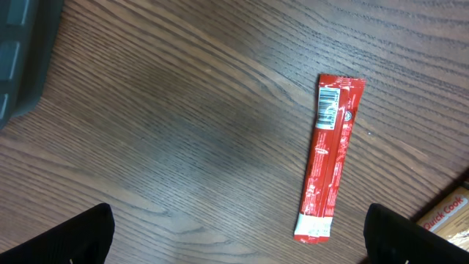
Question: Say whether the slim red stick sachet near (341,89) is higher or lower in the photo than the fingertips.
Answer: higher

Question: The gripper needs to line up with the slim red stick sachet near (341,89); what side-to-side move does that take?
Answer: right: 8.4 cm

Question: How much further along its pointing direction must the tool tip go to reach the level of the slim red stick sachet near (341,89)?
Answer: 11.3 cm

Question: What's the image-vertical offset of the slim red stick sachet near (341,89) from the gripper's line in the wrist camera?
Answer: up: 2.1 cm

